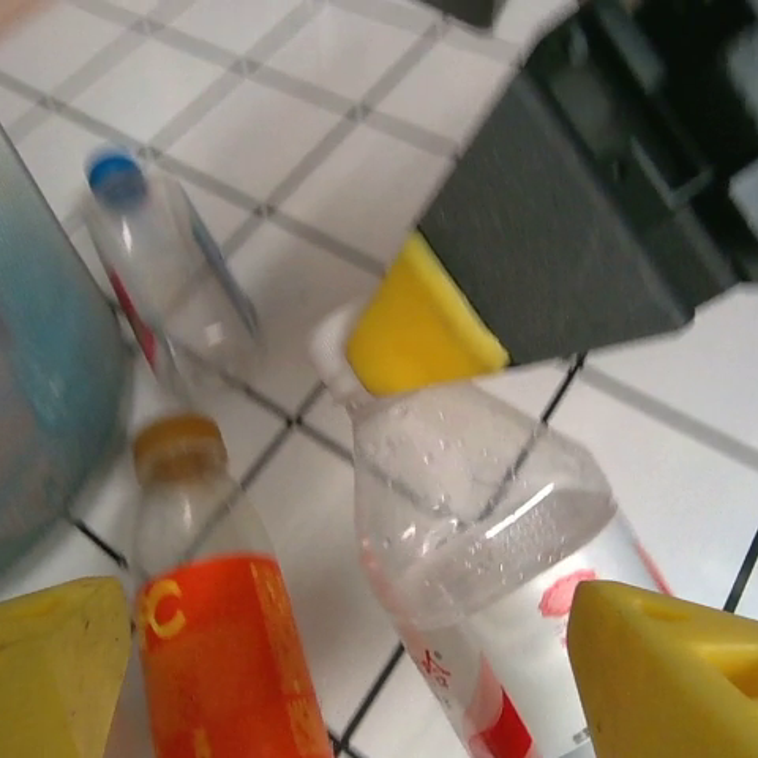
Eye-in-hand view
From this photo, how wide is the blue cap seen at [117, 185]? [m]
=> 0.030 m
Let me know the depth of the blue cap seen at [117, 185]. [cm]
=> 34.5 cm
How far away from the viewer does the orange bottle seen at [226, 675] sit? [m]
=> 0.202 m
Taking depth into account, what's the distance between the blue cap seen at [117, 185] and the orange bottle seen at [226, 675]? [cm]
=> 26.4 cm
